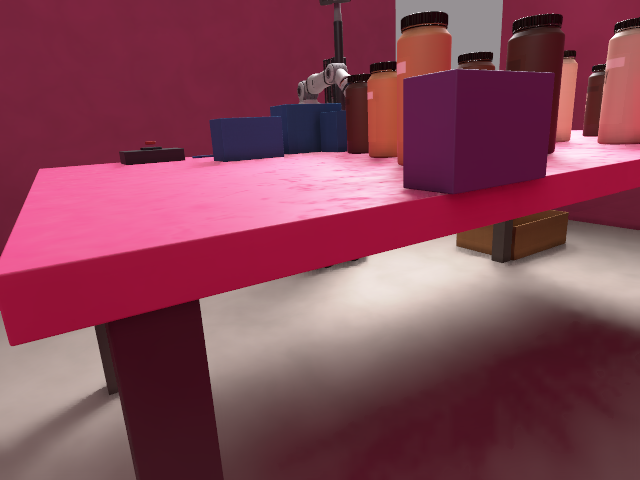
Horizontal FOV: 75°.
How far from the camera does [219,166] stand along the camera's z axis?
40.71 inches

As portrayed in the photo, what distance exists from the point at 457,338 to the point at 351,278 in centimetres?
84.8

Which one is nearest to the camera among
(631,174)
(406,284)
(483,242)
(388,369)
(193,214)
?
(193,214)

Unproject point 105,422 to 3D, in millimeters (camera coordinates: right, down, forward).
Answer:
(-676, 575, 1308)

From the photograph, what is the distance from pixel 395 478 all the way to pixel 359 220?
0.901 m

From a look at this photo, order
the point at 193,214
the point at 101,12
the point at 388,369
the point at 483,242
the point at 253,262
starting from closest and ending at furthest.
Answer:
the point at 253,262 → the point at 193,214 → the point at 388,369 → the point at 483,242 → the point at 101,12

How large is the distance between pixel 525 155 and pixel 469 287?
1.822m

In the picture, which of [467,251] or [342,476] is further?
[467,251]

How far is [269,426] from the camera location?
125.2 cm

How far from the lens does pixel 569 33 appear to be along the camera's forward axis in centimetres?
327.1

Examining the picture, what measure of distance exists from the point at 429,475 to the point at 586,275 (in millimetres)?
1773

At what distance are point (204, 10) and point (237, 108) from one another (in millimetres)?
895

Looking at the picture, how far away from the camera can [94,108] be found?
350.7 centimetres

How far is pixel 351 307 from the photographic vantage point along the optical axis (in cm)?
204.7

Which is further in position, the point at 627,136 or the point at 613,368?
the point at 613,368

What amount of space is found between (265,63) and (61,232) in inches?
167.62

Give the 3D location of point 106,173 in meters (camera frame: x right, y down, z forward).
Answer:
(-0.516, -0.161, 1.004)

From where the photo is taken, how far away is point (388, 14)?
16.090ft

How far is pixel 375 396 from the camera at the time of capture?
136.4cm

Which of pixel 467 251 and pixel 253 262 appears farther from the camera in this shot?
pixel 467 251

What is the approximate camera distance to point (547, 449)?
3.640 ft

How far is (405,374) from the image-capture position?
1.476m

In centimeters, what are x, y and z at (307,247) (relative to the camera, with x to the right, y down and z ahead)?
(-1.1, 0.7, 38.0)
